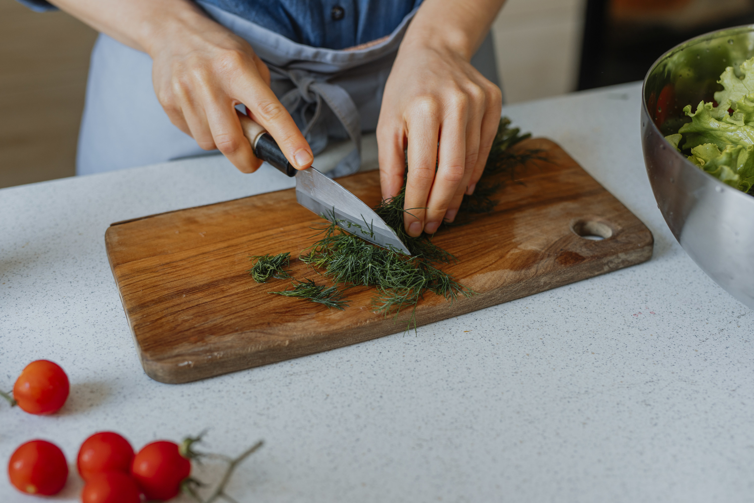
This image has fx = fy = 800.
Q1. Tell me how wide the red cherry tomato at [38, 468] is. Report lengths in centimeters. Tell me briefly.
A1. I'd put it at 2.8cm.

Q2. Ignore everything else; how wide is the bunch of fresh dill at [396, 264] (centimeters)? Tell me briefly.
A2. Around 8.3cm, I'd say.

Q3. Is it the knife at [324, 193] or the red cherry tomato at [38, 468] that's farther from the camera? Tell me briefly.
A3. The knife is farther.

